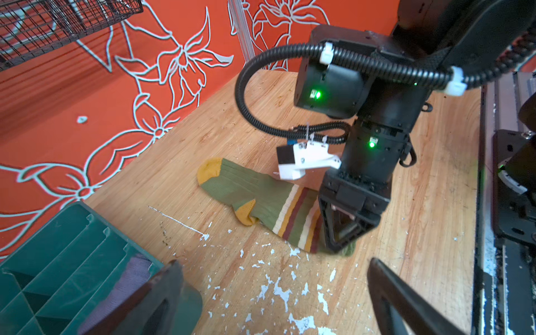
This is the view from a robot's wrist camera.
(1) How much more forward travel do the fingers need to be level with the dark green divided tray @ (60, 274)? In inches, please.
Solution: 5.3 in
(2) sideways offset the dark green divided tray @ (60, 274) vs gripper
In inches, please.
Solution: left 13.1 in
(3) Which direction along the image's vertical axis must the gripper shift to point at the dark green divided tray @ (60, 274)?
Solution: down
